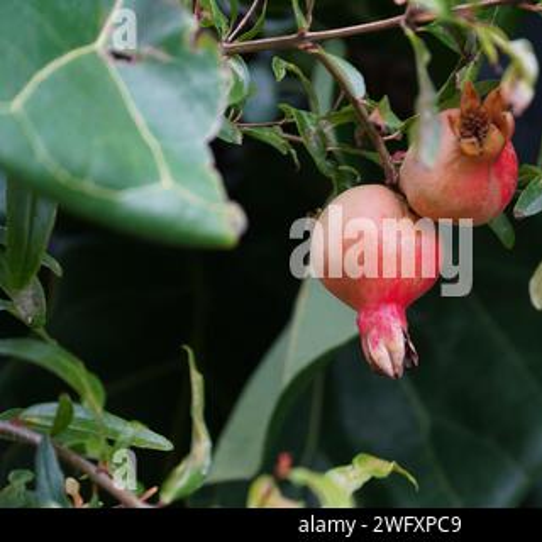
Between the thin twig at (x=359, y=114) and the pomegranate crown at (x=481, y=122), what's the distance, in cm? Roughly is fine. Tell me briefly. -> Around 5 cm.
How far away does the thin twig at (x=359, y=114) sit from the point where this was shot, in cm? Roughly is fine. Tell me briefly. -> I'd estimate 84 cm.
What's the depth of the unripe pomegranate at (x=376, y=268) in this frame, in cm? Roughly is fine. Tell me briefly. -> 83 cm, roughly.
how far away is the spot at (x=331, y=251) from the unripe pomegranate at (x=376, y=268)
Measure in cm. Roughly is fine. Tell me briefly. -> They're about 2 cm apart.
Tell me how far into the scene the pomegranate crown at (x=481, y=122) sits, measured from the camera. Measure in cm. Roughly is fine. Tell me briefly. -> 82 cm from the camera.
